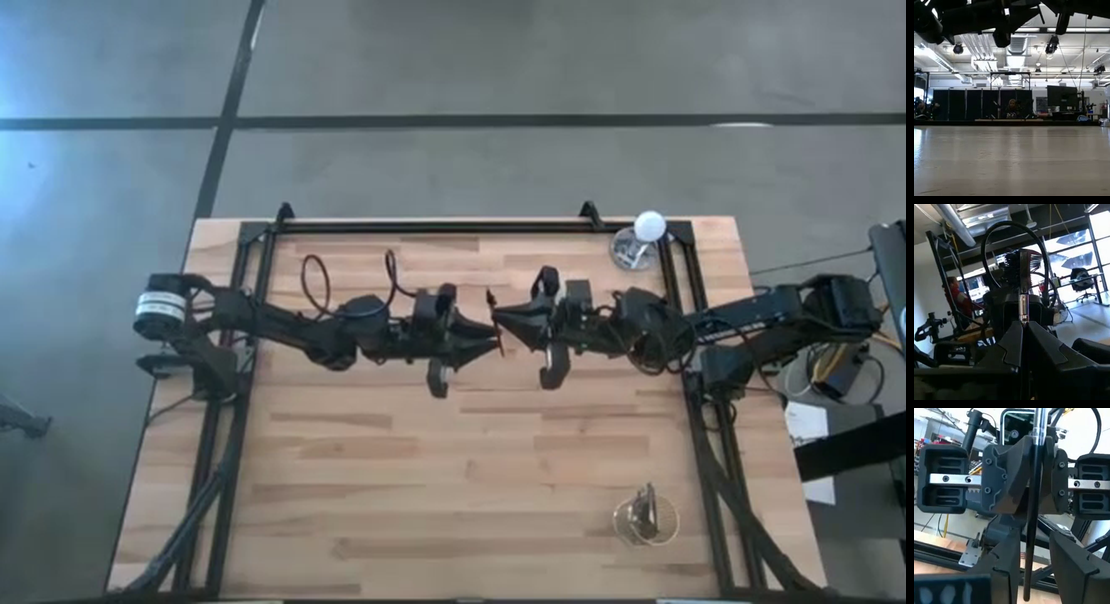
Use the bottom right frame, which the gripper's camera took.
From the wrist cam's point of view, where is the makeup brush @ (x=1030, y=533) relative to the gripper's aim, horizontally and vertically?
About 0.4 cm to the left and 0.1 cm up.
